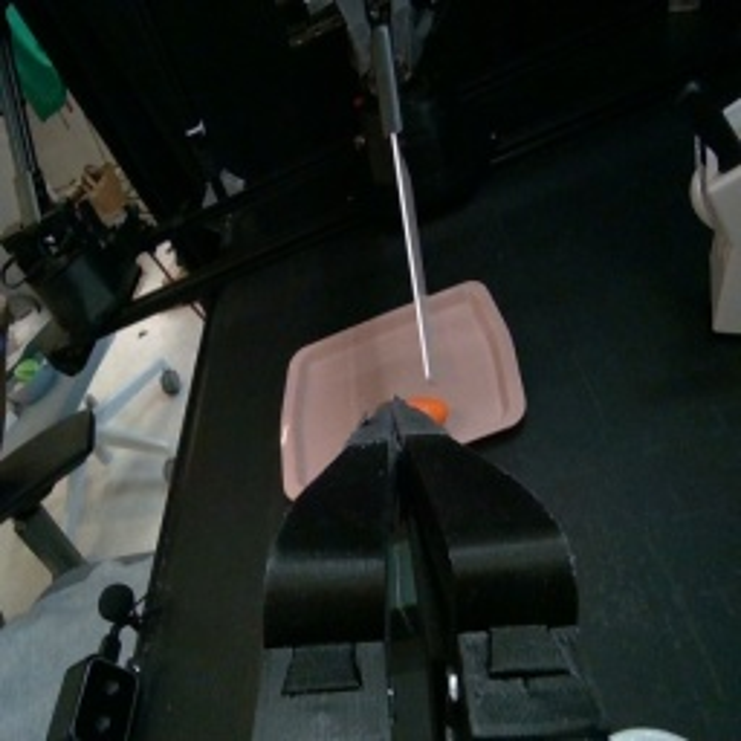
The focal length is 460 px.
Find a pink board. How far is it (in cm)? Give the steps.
Pixel: (340, 380)
Endpoints: (281, 421), (513, 347)
Span in the image = sqrt((513 - 281)**2 + (421 - 347)**2) = 244 px
Physical span ~ 23.2 cm
Distance = focal length * physical span / span in the image = 460 * 23.2 / 244 = 43.7 cm
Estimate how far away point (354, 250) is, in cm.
61.0
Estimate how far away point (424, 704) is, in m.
0.293
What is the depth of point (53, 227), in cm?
67.1
